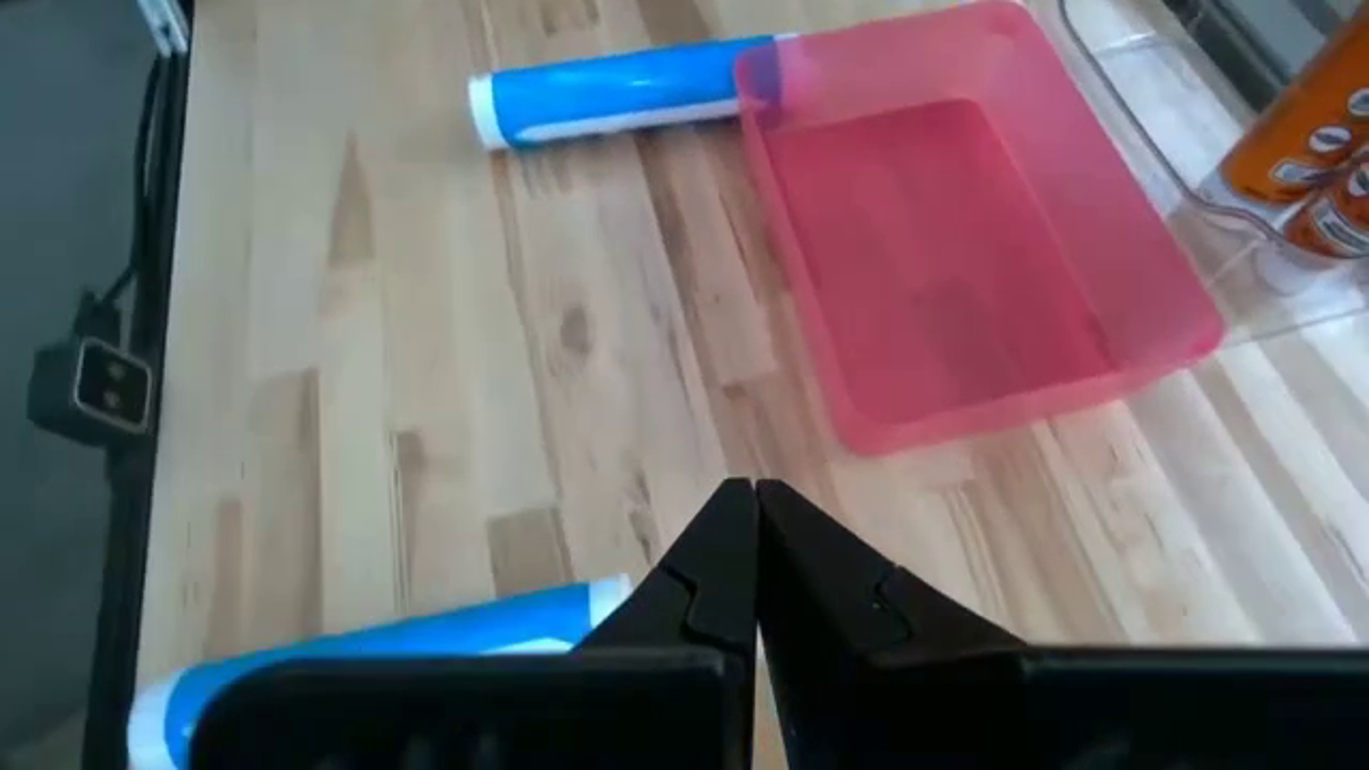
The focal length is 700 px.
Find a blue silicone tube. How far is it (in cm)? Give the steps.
Position in the image: (664, 86)
Endpoints: (623, 55), (634, 127)
Size in the image = √((634 - 623)² + (127 - 55)²) = 73 px
Physical size ≈ 4.5 cm
Distance = focal length · physical size / size in the image = 700 · 4.5 / 73 = 43.2 cm
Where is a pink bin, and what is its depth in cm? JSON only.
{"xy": [1000, 296], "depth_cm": 41.5}
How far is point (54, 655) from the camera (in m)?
0.35
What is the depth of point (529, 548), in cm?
36.5
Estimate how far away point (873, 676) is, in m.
0.06
